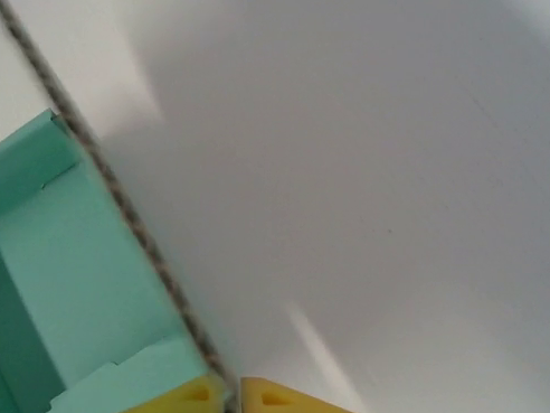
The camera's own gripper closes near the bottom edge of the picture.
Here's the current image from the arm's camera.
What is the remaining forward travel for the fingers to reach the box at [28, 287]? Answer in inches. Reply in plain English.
Projected onto the approach axis, the distance from the fingertips to the box at [28, 287] comes to 5.0 inches.
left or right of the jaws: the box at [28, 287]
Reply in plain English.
The box at [28, 287] is positioned to the gripper's left.
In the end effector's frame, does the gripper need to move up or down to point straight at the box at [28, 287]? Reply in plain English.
In the gripper frame, pointing straight at the box at [28, 287] requires the gripper to move down.
